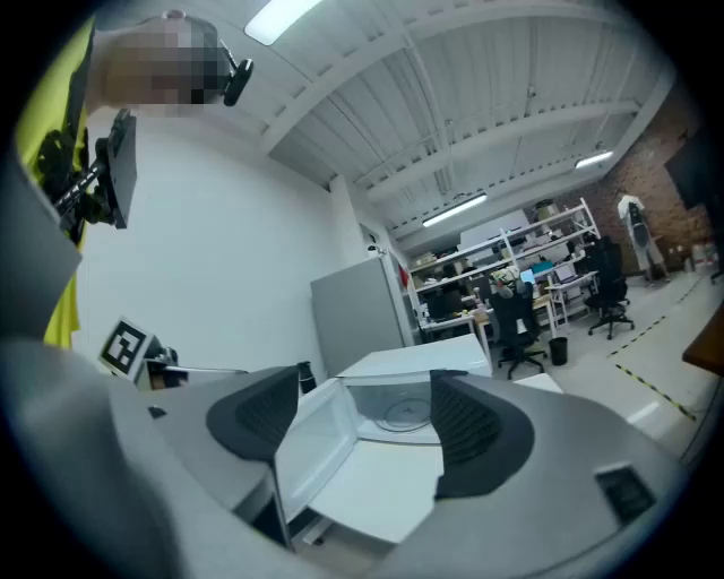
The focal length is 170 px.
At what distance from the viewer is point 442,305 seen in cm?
303.8

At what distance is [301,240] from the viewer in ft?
4.403

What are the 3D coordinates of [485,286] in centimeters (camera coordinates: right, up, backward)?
(198.1, 0.4, -241.2)

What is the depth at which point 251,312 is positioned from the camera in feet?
2.721

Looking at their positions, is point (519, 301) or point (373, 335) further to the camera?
point (519, 301)

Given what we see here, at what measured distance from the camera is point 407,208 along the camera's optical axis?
3.197 metres

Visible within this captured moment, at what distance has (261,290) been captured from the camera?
923 mm

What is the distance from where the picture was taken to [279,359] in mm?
871

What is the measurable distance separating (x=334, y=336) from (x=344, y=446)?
0.645 m

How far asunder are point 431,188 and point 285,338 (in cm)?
314.9

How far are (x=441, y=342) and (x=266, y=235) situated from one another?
47.52 inches

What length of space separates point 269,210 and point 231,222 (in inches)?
13.88

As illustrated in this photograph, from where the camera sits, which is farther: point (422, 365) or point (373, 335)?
point (373, 335)

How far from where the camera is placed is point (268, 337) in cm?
86.5

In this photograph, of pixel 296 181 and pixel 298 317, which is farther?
pixel 296 181

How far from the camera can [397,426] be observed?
1.539ft

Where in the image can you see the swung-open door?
[309, 435]

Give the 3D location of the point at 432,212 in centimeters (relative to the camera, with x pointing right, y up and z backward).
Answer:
(157.2, 168.8, -351.7)
